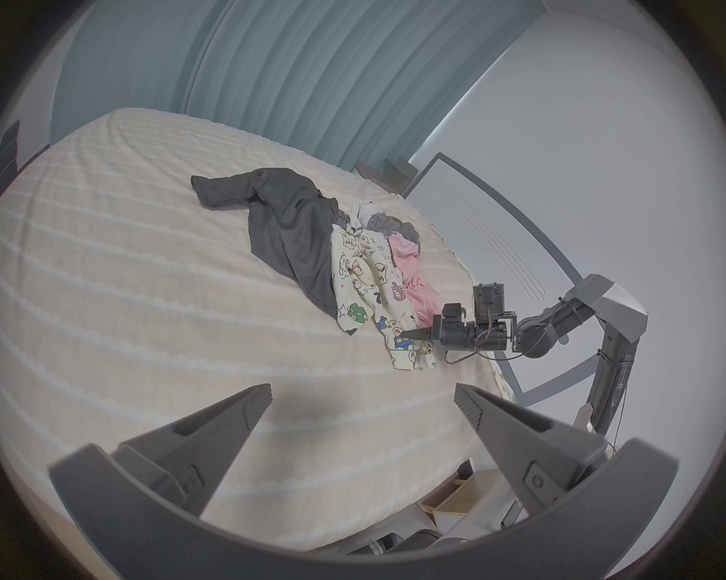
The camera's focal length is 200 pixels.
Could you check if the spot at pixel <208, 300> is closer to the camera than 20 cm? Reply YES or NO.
NO
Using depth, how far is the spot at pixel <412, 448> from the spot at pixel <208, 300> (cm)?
42.5
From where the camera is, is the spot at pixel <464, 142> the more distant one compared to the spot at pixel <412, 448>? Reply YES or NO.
YES
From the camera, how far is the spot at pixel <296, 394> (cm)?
25.3
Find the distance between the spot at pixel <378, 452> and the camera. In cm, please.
25.3
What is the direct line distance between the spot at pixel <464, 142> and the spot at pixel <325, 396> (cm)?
152.7
